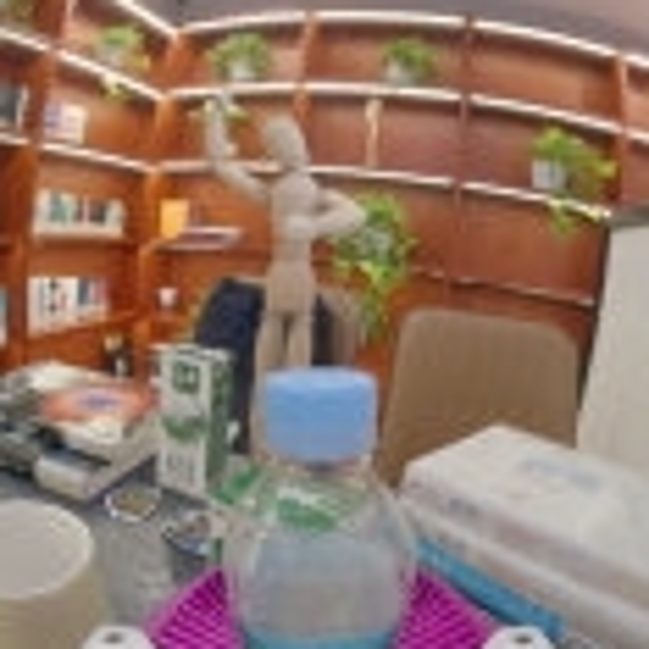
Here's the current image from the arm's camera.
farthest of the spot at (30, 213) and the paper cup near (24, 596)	the spot at (30, 213)
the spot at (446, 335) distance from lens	942 millimetres
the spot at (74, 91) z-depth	1941 millimetres
